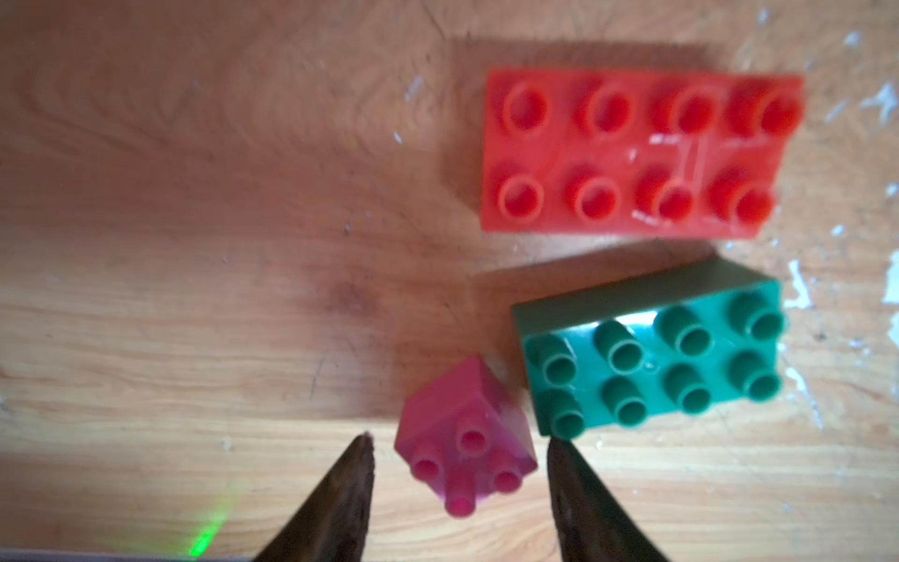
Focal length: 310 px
Input: Compute the displacement from the fingertips to the green brick at (638, 348) in the end-effector frame. I need it in centimeters.
Output: 4.6 to the right, 3.7 up, 0.0 back
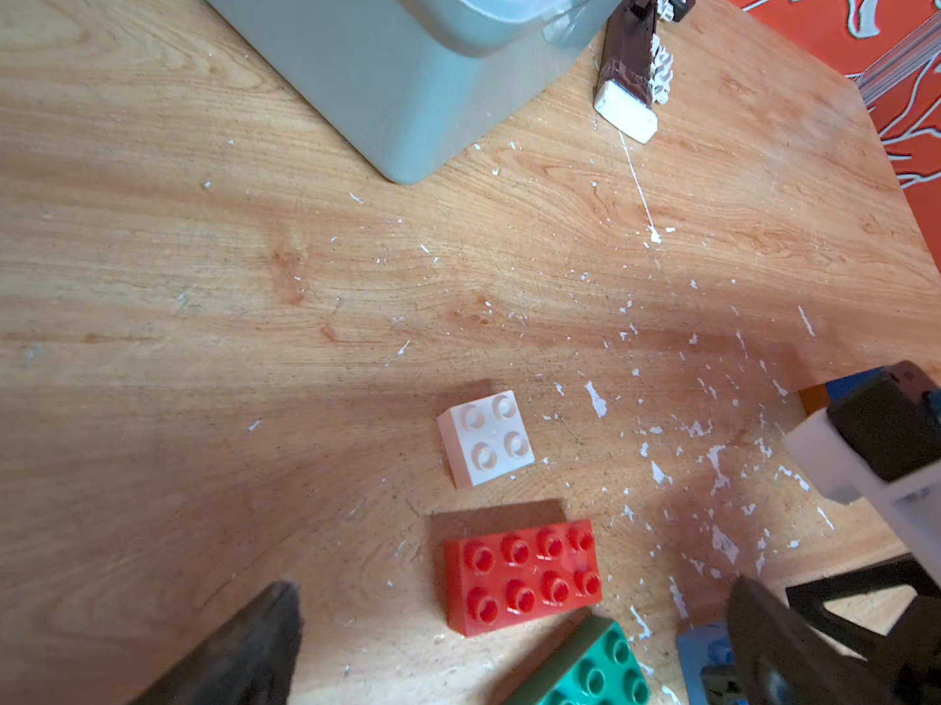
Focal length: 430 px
Input: Compute the displacement from the fingertips to the green brick in the end-effector frame. I need it in centimeters.
Output: 2.5 to the right, 9.4 down, 2.7 forward
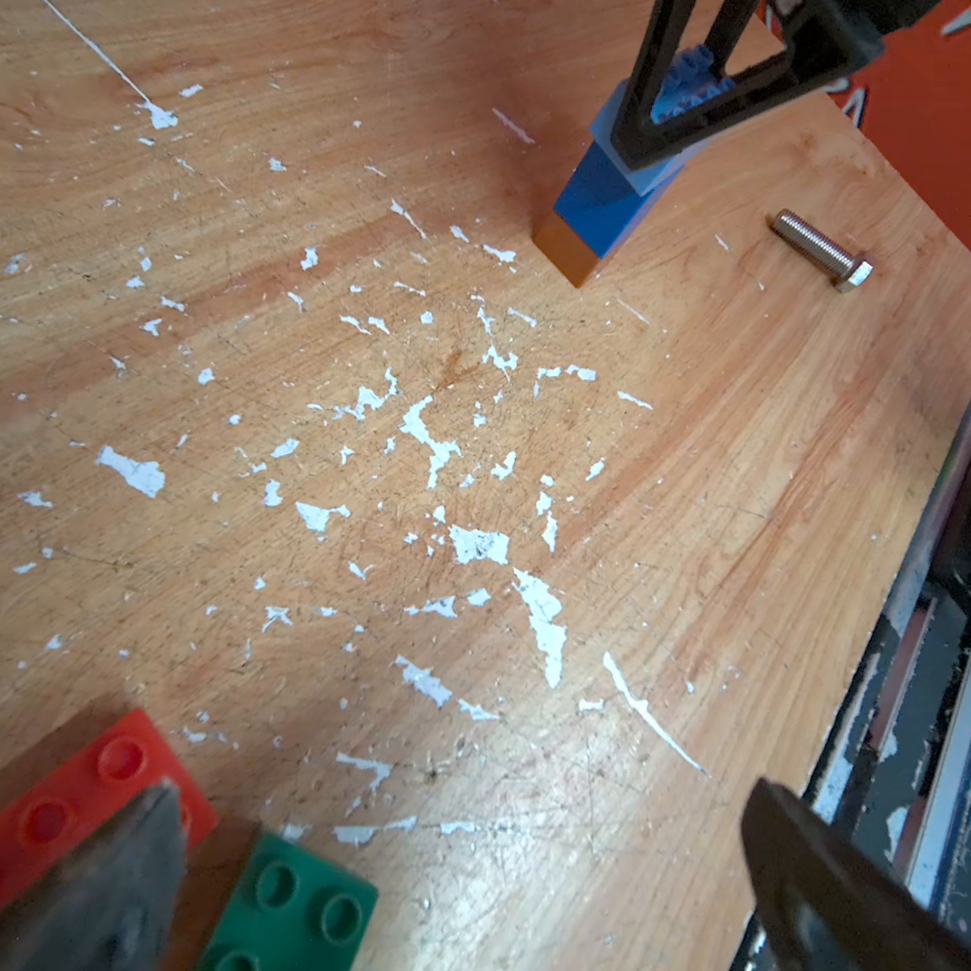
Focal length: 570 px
Input: Compute the displacement from the fingertips to the green brick in the end-effector frame. I need it in centimeters.
Output: 4.0 to the left, 5.7 down, 0.8 forward
